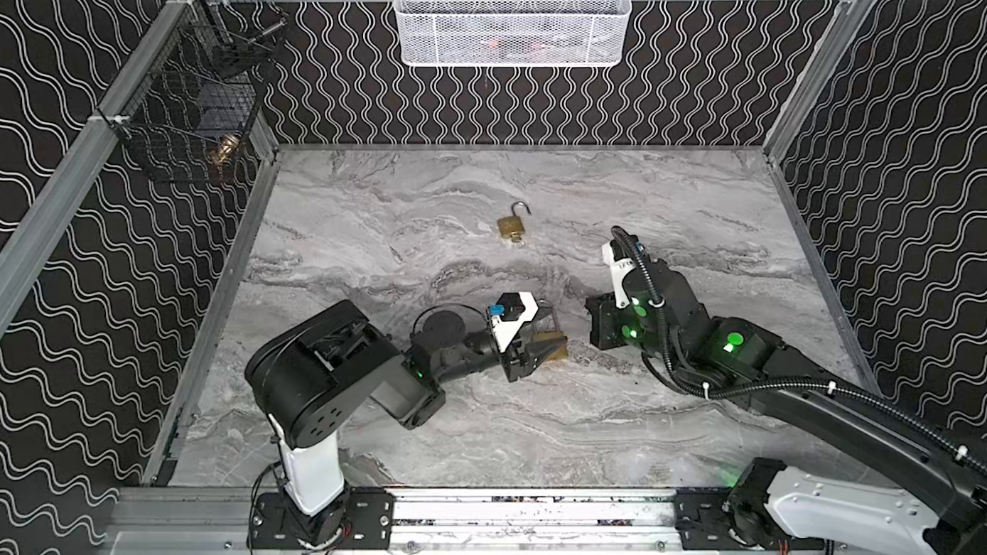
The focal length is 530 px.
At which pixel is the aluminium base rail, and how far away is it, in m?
(432, 529), 0.759 m
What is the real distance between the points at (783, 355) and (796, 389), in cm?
3.9
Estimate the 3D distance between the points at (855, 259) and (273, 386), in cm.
100.5
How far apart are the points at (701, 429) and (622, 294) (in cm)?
40.0
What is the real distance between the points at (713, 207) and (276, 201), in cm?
93.3
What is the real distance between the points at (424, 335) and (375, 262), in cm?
37.3
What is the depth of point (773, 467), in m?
0.670
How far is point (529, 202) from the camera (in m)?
1.128
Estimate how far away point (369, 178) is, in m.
1.175
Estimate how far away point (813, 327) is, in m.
0.952
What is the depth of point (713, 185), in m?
1.168
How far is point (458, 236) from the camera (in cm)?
107.9
